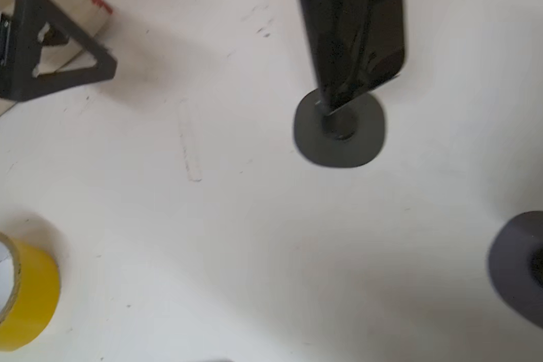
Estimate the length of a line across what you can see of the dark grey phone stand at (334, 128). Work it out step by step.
True size ≈ 8.0 cm
Edges: (293, 127), (384, 131)
Size in the image = √((384 - 293)² + (131 - 127)²) = 91 px
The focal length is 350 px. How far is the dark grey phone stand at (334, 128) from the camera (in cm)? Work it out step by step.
Distance = focal length · true size / size in the image = 350 · 8.0 / 91 = 30.8 cm
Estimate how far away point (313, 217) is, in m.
0.292
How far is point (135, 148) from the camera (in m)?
0.342
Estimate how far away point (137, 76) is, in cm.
36.9
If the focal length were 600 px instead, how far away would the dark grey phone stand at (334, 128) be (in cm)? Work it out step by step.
Distance = focal length · true size / size in the image = 600 · 8.0 / 91 = 52.7 cm
